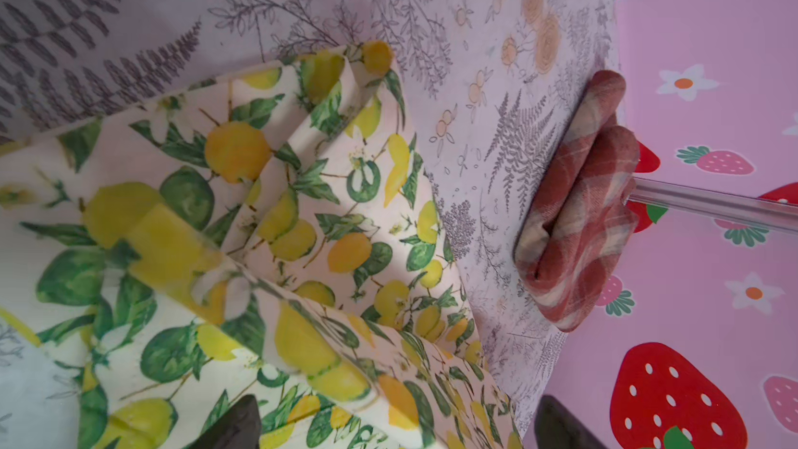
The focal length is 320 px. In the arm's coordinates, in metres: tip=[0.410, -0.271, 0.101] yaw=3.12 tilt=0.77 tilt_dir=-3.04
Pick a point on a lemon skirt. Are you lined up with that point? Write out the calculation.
Lemon skirt: at (300, 234)
Where the gripper would land if lowered straight down: (268, 290)
Error right in the picture ≈ 0.011 m
Error up in the picture ≈ 0.028 m
Picture right, in the arm's axes = (cos(yaw), sin(yaw)) = (cos(3.12), sin(3.12)) = (-1.000, 0.022)
Picture up, in the arm's axes = (-sin(yaw), cos(yaw)) = (-0.022, -1.000)
Move = error right × picture right + error up × picture up = 0.011 × (-1.000, 0.022) + 0.028 × (-0.022, -1.000) = (-0.012, -0.028) m
New position = tip + move = (0.410, -0.271) + (-0.012, -0.028) = (0.398, -0.299) m
Length of the move = √((-0.012)² + (-0.028)²) = 0.030 m
Lined up (within 0.02 m)? 0.030 ≥ 0.02, so no
